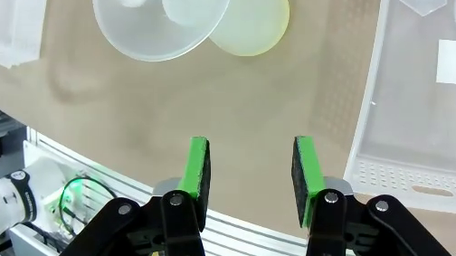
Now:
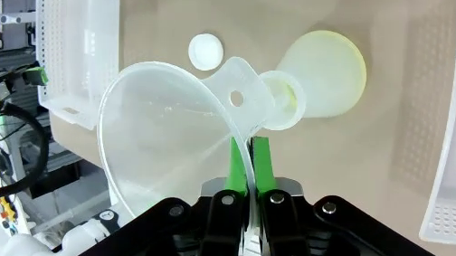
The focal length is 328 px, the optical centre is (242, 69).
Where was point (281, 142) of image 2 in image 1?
[198, 85]
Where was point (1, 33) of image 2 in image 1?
out of view
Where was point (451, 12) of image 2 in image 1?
out of view
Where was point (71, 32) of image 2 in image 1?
out of view
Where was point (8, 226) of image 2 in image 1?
out of view
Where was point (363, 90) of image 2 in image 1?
[285, 33]
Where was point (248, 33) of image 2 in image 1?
out of view
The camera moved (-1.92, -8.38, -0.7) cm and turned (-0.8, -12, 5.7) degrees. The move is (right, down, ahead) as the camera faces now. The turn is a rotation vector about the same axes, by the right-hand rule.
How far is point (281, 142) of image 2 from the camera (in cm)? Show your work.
In image 1: (198, 85)
Lens distortion: small
Without the rotation = (198, 85) rotated by (0.8, 12, -5.7) degrees = (268, 81)
Parallax in y = 81 - 142 = -61 px
Pixels from centre = 81 - 69 = 12 px
Depth = (focal length * move down - pixels from centre * move ahead) / parallax = (328 * (-8.38) - 12 * (-0.7)) / (-61) = (-2748.64 - (-8.4)) / (-61) = -2740.24 / (-61) = 44.9 cm
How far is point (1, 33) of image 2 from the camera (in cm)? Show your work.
In image 1: out of view, so can't triangulate
Estimated depth ~ 243.7 cm
